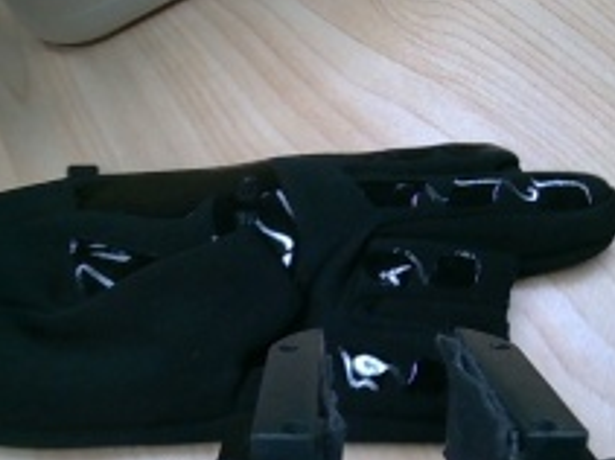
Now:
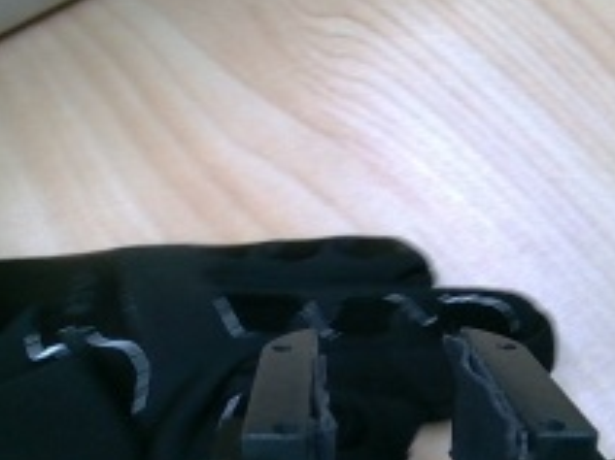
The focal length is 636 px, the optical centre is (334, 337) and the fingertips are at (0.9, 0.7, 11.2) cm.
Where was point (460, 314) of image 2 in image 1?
[546, 190]
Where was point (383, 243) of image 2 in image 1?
[481, 148]
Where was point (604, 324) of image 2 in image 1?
out of view
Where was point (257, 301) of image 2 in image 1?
[388, 186]
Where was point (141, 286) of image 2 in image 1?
[295, 180]
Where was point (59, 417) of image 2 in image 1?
[237, 273]
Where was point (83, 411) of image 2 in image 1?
[255, 268]
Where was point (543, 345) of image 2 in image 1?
[614, 208]
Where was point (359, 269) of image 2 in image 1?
[466, 163]
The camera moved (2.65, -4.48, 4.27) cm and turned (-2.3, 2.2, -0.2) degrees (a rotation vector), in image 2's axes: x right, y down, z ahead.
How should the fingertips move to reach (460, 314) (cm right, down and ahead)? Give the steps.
Same point in image 1: (546, 190)
Lens distortion: small
Without the rotation = (546, 190) rotated by (2.3, -2.2, 0.2) degrees = (522, 165)
Parallax in y = 165 − 314 = -149 px
Pixels from centre = 165 − 337 = -172 px
Depth = (focal length × move down − pixels from centre × move ahead) / parallax = (636 × (-4.48) − (-172) × 4.27) / (-149) = (-2849.28 − (-734.44)) / (-149) = -2114.84 / (-149) = 14.2 cm
Right of the camera = (x − centre x) × depth / focal length = (460 − 334) × 14.2 / 636 = 2.8 cm
Down from the camera = (y − centre y) × depth / focal length = (314 − 337) × 14.2 / 636 = -0.5 cm
From the fingertips = (right, down, depth) − fingertips = (2.8, -0.5, 14.2) − (0.9, 0.7, 11.2) = (1.9, -1.2, 3.0) cm
Between the fingers? no
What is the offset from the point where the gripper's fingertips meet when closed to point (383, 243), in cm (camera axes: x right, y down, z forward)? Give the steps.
Same point in image 1: (481, 148)
Lens distortion: small
Without the rotation = (481, 148) rotated by (2.3, -2.2, 0.2) degrees = (458, 122)
Parallax in y = 122 − 243 = -121 px
Pixels from centre = 122 − 337 = -215 px
Depth = (focal length × move down − pixels from centre × move ahead) / parallax = (636 × (-4.48) − (-215) × 4.27) / (-121) = (-2849.28 − (-918.05)) / (-121) = -1931.23 / (-121) = 16.0 cm
Right of the camera = (x − centre x) × depth / focal length = (383 − 334) × 16.0 / 636 = 1.2 cm
Down from the camera = (y − centre y) × depth / focal length = (243 − 337) × 16.0 / 636 = -2.4 cm
From the fingertips = (right, down, depth) − fingertips = (1.2, -2.4, 16.0) − (0.9, 0.7, 11.2) = (0.3, -3.1, 4.8) cm
Between the fingers? no
